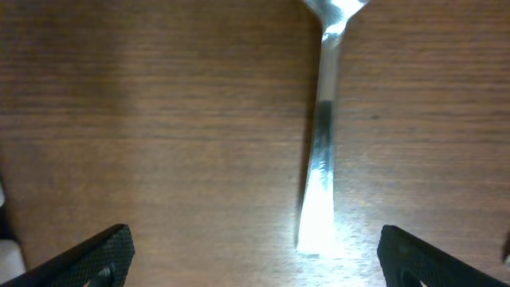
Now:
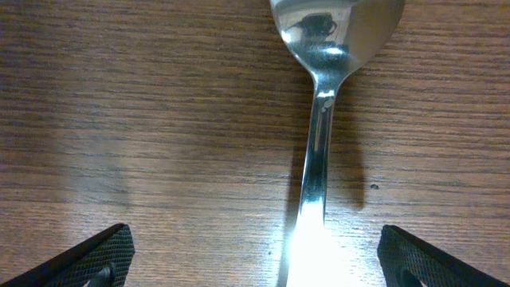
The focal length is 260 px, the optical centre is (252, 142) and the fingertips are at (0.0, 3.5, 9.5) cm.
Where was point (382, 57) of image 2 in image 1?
[381, 6]
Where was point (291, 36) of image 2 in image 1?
out of view
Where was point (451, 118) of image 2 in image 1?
[439, 56]
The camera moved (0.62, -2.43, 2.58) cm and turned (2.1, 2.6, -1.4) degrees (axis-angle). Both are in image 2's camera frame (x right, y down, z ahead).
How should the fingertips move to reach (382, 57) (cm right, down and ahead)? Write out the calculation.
Same point in image 1: (381, 6)
Lens distortion: small
With the camera's turn undone = (381, 6) rotated by (-2.1, -2.6, 1.4) degrees = (368, 24)
Parallax in y = 24 - 57 = -33 px
Pixels from centre = 24 - 142 = -118 px
Depth = (focal length * move down - pixels from centre * move ahead) / parallax = (260 * (-2.43) - (-118) * 2.58) / (-33) = (-631.8 - (-304.44)) / (-33) = -327.36 / (-33) = 9.9 cm
Right of the camera = (x - centre x) * depth / focal length = (382 - 252) * 9.9 / 260 = 5.0 cm
Down from the camera = (y - centre y) * depth / focal length = (57 - 142) * 9.9 / 260 = -3.2 cm
From the fingertips = (right, down, depth) - fingertips = (5.0, -3.2, 9.9) - (0.0, 3.5, 9.5) = (5.0, -6.7, 0.4) cm
Between the fingers? no
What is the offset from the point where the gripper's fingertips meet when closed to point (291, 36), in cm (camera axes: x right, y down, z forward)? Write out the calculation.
Same point in image 1: out of view, so can't triangulate
Estimated depth ~ 7.8 cm
Right of the camera = (x - centre x) * depth / focal length = (291 - 252) * 7.8 / 260 = 1.2 cm
Down from the camera = (y - centre y) * depth / focal length = (36 - 142) * 7.8 / 260 = -3.2 cm
From the fingertips = (right, down, depth) - fingertips = (1.2, -3.2, 7.8) - (0.0, 3.5, 9.5) = (1.2, -6.7, -1.7) cm
Between the fingers? no
